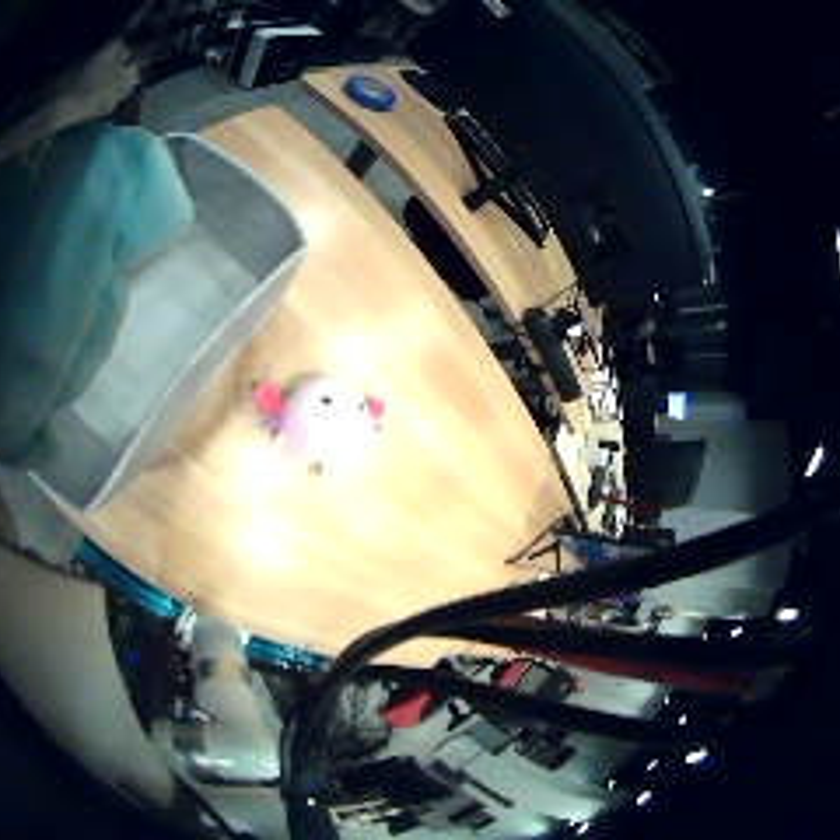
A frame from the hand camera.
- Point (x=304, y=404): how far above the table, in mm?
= 76
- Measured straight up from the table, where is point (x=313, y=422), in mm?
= 86
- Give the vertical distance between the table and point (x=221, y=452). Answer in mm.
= 0
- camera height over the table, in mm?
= 390
